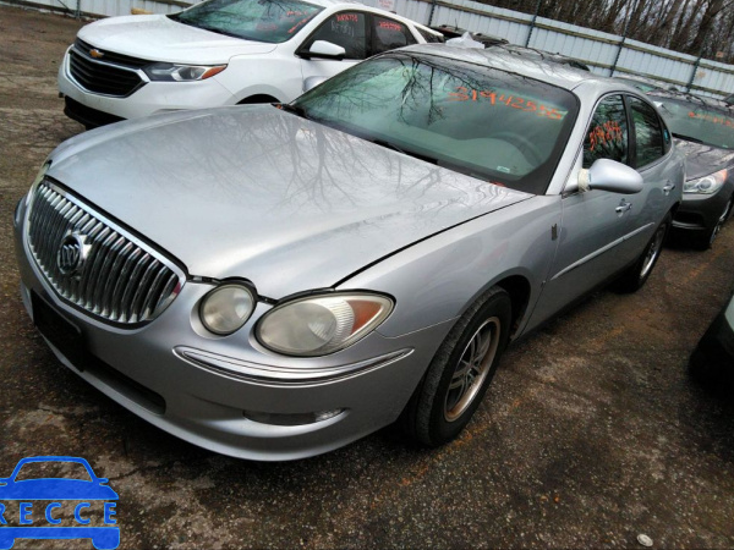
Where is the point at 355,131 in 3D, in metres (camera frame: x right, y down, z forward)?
(-0.06, -0.74, 3.24)

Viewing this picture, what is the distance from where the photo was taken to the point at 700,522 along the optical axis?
103 inches

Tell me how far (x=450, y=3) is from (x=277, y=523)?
55.3 feet

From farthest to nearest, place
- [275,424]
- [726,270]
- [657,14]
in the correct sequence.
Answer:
[657,14] > [726,270] > [275,424]

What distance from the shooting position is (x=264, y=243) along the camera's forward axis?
210 centimetres

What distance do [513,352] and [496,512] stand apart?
1368 millimetres

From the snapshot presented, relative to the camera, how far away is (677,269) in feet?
19.3

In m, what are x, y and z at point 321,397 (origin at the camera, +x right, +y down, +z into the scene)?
(-0.15, 0.39, 2.01)

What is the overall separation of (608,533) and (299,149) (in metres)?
2.05

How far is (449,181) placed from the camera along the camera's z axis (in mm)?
2821

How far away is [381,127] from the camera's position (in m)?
3.26

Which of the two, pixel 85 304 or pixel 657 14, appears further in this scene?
pixel 657 14

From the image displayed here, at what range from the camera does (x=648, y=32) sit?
2197 centimetres

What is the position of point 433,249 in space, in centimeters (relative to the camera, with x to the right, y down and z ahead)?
(24, -9, 227)

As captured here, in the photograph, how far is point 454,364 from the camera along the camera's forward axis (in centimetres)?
242

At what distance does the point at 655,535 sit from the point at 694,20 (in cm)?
2563

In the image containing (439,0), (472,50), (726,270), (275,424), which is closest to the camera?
(275,424)

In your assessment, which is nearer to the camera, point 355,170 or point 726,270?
point 355,170

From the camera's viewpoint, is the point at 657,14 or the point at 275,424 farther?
the point at 657,14

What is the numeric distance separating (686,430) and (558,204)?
4.52 ft

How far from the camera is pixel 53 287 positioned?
7.43 ft

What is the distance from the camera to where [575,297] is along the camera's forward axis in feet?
11.9

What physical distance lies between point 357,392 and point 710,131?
22.8 ft
